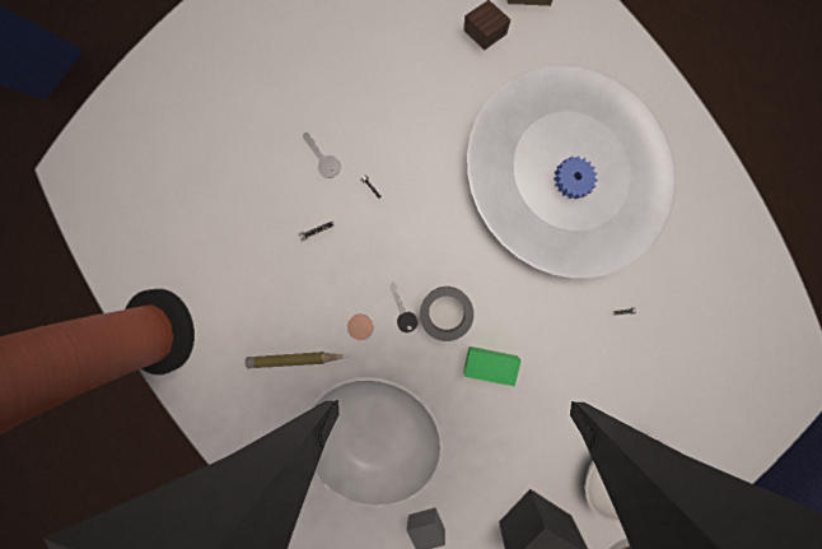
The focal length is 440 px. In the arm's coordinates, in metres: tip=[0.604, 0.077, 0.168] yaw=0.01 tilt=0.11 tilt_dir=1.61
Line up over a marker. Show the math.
Marker: at (292, 359)
Spot straight below the gripper: (447, 316)
Gap right in the image ~ -0.145 m
Gap up in the image ~ -0.041 m
Image right, in the arm's axes = (cos(yaw), sin(yaw)) = (cos(0.01), sin(0.01)) = (1.000, 0.010)
Image up, in the arm's axes = (-sin(yaw), cos(yaw)) = (-0.010, 1.000)
Move = gap right * image right + gap up * image up = -0.145 * (1.000, 0.010) + (-0.041) * (-0.010, 1.000) = (-0.145, -0.042) m
Target = tip + move = (0.604, 0.077) + (-0.145, -0.042) = (0.459, 0.035) m
Length of the move = sqrt((-0.145)**2 + (-0.042)**2) = 0.151 m
Already lined up (within 0.02 m)? 0.151 >= 0.02, so no
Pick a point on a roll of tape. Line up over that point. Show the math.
Roll of tape: at (451, 331)
Spot straight below the gripper: (447, 316)
Gap right in the image ~ 0.003 m
Gap up in the image ~ -0.012 m
Image right, in the arm's axes = (cos(yaw), sin(yaw)) = (cos(0.01), sin(0.01)) = (1.000, 0.010)
Image up, in the arm's axes = (-sin(yaw), cos(yaw)) = (-0.010, 1.000)
Move = gap right * image right + gap up * image up = 0.003 * (1.000, 0.010) + (-0.012) * (-0.010, 1.000) = (0.003, -0.012) m
Target = tip + move = (0.604, 0.077) + (0.003, -0.012) = (0.607, 0.065) m
Length of the move = sqrt(0.003**2 + (-0.012)**2) = 0.012 m
Already lined up (within 0.02 m)? 0.012 < 0.02, so yes
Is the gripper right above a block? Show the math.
Block: at (491, 366)
Spot straight below the gripper: (447, 316)
Gap right in the image ~ 0.040 m
Gap up in the image ~ -0.041 m
Image right, in the arm's axes = (cos(yaw), sin(yaw)) = (cos(0.01), sin(0.01)) = (1.000, 0.010)
Image up, in the arm's axes = (-sin(yaw), cos(yaw)) = (-0.010, 1.000)
Move = gap right * image right + gap up * image up = 0.040 * (1.000, 0.010) + (-0.041) * (-0.010, 1.000) = (0.040, -0.041) m
Target = tip + move = (0.604, 0.077) + (0.040, -0.041) = (0.644, 0.036) m
Length of the move = sqrt(0.040**2 + (-0.041)**2) = 0.057 m
Lined up (within 0.02 m)? 0.057 >= 0.02, so no
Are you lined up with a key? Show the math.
Key: at (405, 315)
Spot straight below the gripper: (447, 316)
Gap right in the image ~ -0.038 m
Gap up in the image ~ 0.001 m
Image right, in the arm's axes = (cos(yaw), sin(yaw)) = (cos(0.01), sin(0.01)) = (1.000, 0.010)
Image up, in the arm's axes = (-sin(yaw), cos(yaw)) = (-0.010, 1.000)
Move = gap right * image right + gap up * image up = -0.038 * (1.000, 0.010) + 0.001 * (-0.010, 1.000) = (-0.038, 0.001) m
Target = tip + move = (0.604, 0.077) + (-0.038, 0.001) = (0.566, 0.078) m
Length of the move = sqrt((-0.038)**2 + 0.001**2) = 0.038 m
Lined up (within 0.02 m)? 0.038 >= 0.02, so no
